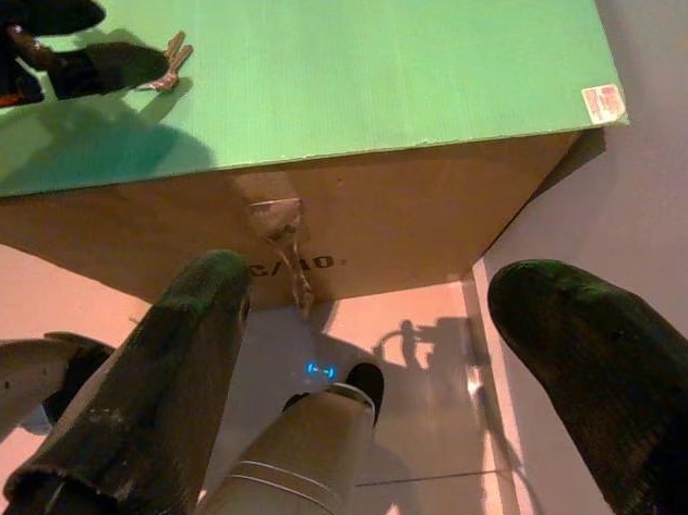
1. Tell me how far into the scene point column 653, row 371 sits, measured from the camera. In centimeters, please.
6.2 cm
